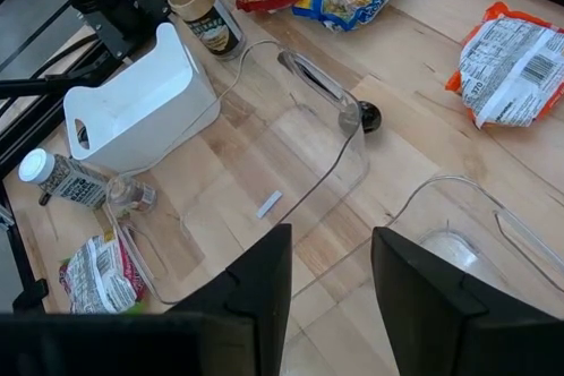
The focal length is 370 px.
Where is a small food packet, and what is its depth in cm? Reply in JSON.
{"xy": [523, 58], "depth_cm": 35.9}
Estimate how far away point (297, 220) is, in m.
0.422
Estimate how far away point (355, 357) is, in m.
0.350
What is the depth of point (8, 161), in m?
0.646
